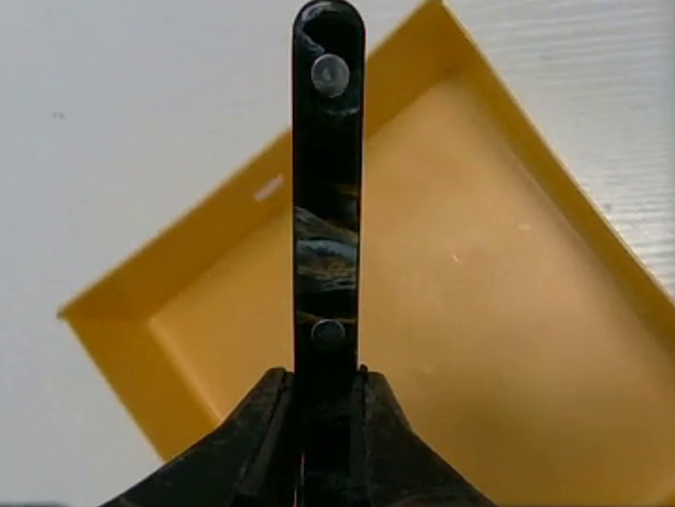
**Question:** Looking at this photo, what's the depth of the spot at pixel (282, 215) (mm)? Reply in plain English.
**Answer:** The estimated depth of the spot at pixel (282, 215) from the camera is 326 millimeters.

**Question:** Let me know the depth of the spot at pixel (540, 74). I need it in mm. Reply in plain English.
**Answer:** Along the camera's viewing axis, the spot at pixel (540, 74) is 307 millimeters out.

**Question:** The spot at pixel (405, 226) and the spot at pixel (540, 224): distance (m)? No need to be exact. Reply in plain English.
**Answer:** The spot at pixel (405, 226) and the spot at pixel (540, 224) sit about 0.06 meters from each other.

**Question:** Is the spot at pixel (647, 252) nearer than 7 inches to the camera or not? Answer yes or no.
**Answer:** No

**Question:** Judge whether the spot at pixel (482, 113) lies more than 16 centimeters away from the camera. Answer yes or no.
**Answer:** Yes

